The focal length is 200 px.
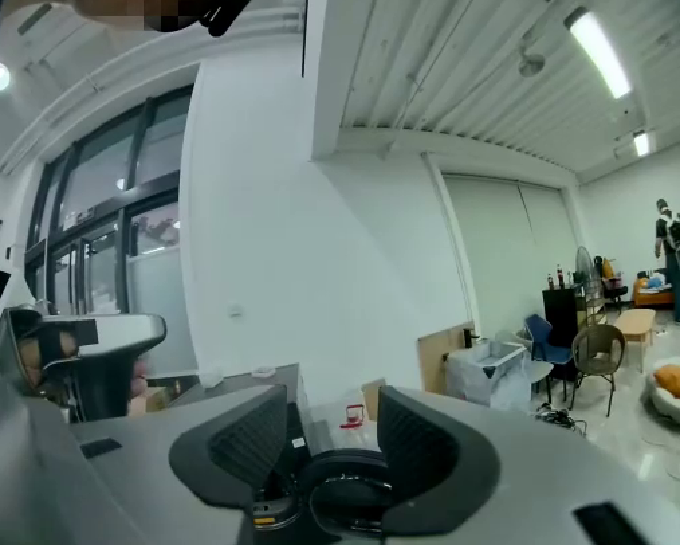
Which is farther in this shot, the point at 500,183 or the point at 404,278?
the point at 500,183

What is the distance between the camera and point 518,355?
1067 mm

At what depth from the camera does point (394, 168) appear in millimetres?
1711

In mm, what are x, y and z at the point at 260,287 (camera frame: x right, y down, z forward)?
(-555, 104, 1359)

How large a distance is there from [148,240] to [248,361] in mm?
1573

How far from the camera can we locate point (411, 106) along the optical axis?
1400 mm

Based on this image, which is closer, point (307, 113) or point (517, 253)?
point (307, 113)

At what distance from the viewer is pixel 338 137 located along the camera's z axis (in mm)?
1553

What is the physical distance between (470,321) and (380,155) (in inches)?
66.35

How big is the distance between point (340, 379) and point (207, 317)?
1057 millimetres

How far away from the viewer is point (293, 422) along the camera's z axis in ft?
1.83

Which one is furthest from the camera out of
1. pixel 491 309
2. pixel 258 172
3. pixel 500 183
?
pixel 500 183

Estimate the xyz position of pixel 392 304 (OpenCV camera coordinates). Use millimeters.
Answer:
(399, 238, 1503)

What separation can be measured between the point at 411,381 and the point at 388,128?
2195mm

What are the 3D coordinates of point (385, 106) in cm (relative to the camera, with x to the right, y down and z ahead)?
(37.3, -135.1, 139.2)

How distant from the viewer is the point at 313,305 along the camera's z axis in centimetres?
140.0

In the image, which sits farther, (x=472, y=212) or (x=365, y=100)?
(x=472, y=212)

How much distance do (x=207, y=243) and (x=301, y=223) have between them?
719 mm

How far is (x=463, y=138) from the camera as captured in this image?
1.83 meters

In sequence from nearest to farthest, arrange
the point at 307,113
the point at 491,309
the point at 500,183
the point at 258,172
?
the point at 307,113
the point at 258,172
the point at 491,309
the point at 500,183

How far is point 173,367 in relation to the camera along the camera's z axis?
138.9cm

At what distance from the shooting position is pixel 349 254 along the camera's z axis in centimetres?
150.4

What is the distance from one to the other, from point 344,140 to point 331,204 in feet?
1.97
